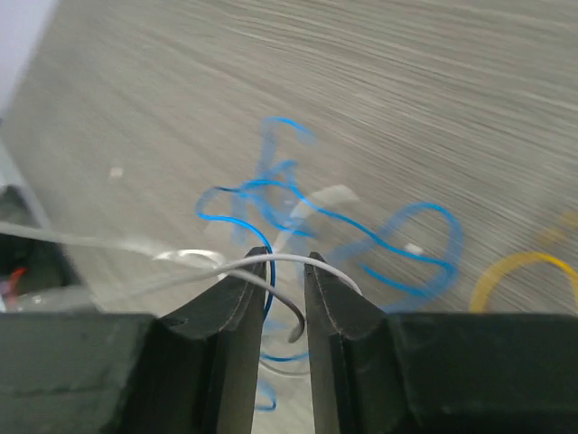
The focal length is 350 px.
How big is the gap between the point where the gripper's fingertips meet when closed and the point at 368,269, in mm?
62

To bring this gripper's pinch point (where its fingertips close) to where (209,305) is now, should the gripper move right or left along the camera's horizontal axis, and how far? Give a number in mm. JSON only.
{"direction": "left", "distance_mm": 17}

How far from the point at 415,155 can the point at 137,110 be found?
0.865 ft

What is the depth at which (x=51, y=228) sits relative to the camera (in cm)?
37.5

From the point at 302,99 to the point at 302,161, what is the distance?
0.04 m

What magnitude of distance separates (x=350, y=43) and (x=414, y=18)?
0.04 meters

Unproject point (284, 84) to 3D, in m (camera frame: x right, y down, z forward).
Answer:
(-0.004, -0.092, 0.245)

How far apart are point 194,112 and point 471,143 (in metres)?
0.21

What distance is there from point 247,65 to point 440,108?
0.15 m

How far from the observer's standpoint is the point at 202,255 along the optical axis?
0.26 meters

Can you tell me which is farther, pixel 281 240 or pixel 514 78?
pixel 281 240

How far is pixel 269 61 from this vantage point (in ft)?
0.84

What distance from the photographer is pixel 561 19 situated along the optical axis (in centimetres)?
16.5

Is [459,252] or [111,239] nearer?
[459,252]

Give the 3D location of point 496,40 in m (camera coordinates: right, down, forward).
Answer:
(0.105, -0.090, 0.178)

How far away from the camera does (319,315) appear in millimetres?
87

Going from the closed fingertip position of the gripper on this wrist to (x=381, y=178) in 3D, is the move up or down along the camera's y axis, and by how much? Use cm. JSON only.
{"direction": "up", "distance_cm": 3.9}

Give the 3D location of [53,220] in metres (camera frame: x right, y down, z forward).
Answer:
(-0.254, 0.004, 0.376)

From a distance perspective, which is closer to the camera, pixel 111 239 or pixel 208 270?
pixel 208 270

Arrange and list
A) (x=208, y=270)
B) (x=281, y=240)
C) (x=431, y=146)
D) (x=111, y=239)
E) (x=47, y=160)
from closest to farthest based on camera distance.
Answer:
(x=431, y=146) < (x=281, y=240) < (x=208, y=270) < (x=111, y=239) < (x=47, y=160)

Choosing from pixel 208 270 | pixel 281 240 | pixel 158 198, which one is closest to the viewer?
pixel 281 240

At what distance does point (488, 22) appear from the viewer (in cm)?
18.2

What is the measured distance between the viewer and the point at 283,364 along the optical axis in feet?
0.68

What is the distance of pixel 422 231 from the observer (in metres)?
0.18

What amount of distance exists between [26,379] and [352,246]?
177mm

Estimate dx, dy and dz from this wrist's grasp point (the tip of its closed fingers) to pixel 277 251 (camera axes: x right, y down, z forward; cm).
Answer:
(-0.5, 0.4, 7.3)

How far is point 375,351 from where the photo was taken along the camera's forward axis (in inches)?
1.76
